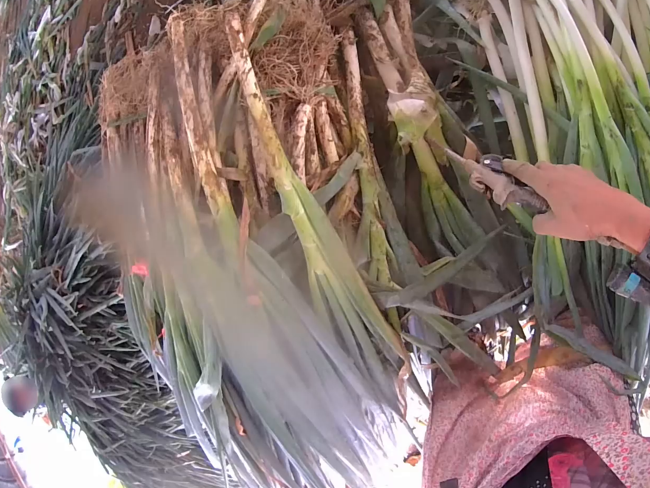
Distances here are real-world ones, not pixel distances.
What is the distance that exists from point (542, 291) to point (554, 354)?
0.155 m

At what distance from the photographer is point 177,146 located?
421 millimetres

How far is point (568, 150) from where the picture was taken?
0.372 m

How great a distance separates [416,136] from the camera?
0.405 meters

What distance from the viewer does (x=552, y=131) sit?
0.415 metres

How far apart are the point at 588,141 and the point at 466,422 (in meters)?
0.517

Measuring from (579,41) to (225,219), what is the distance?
21.78 inches

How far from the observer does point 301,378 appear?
0.446 meters

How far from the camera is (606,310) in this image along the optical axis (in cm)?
36.4

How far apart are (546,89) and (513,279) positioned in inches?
13.82

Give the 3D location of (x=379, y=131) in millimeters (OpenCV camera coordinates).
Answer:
(91, -198, 542)

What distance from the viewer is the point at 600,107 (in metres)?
0.295

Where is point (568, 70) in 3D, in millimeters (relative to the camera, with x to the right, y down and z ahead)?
(355, -271, 336)

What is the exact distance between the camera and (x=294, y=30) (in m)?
0.398

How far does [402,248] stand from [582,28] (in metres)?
0.477

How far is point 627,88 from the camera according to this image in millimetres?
268

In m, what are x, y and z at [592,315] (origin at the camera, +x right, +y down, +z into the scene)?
(0.466, 0.130, 0.418)

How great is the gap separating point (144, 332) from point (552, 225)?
0.748 metres
